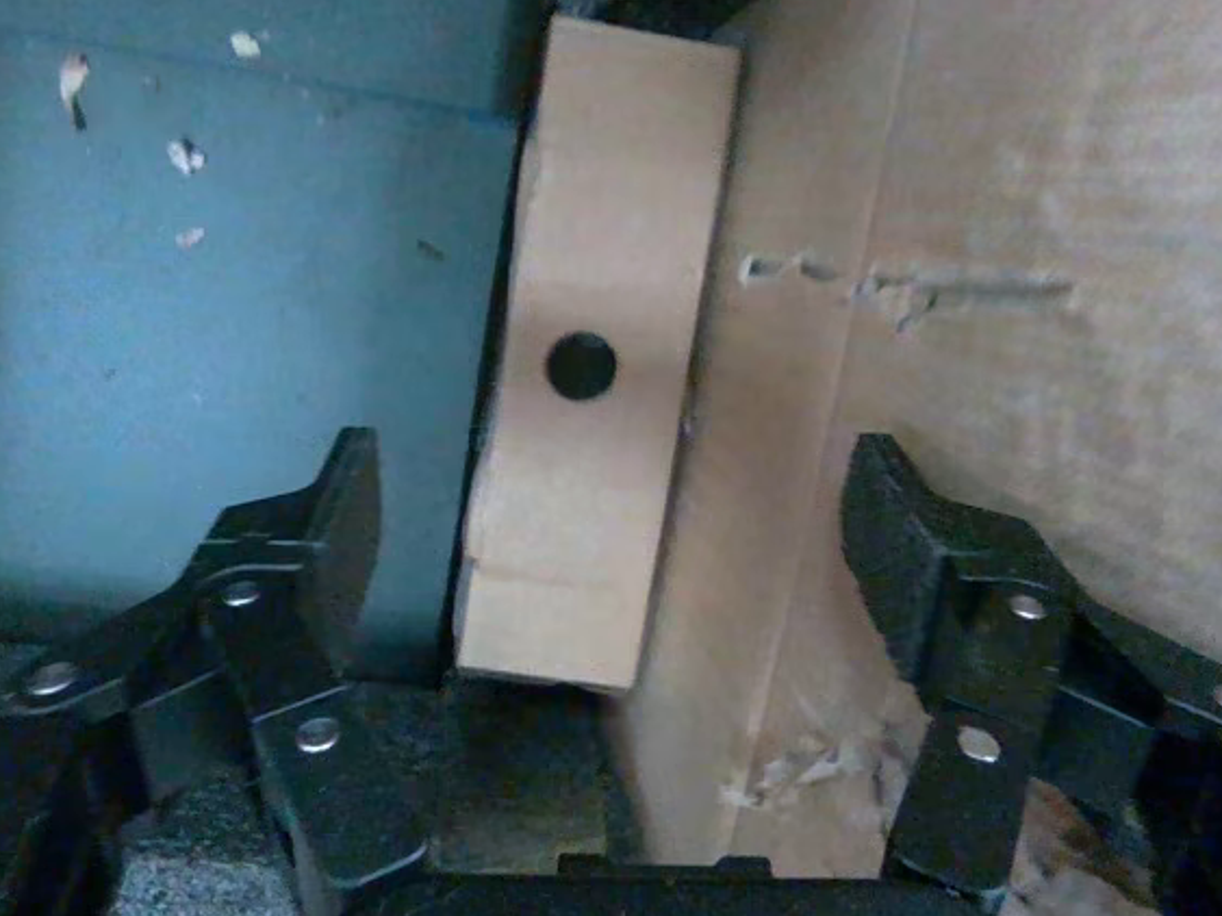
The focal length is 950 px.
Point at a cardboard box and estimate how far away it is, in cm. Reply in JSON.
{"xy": [602, 439], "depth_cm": 24.9}
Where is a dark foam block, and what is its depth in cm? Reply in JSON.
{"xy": [200, 328], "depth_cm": 27.8}
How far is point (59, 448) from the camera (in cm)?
28.2
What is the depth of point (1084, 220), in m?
0.127
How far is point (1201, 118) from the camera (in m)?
0.111
